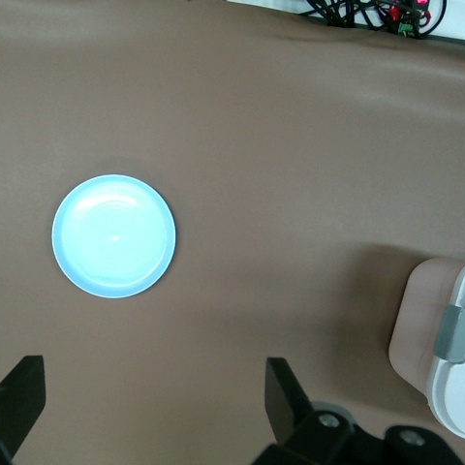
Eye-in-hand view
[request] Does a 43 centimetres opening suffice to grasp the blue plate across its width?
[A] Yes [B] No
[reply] A
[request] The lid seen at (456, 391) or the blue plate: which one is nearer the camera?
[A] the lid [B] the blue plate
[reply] A
